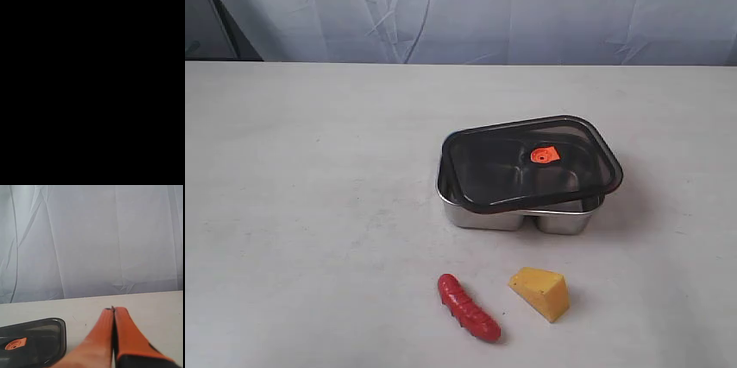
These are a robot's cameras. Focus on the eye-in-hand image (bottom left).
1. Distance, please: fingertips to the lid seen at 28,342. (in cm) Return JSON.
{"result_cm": 33.0}
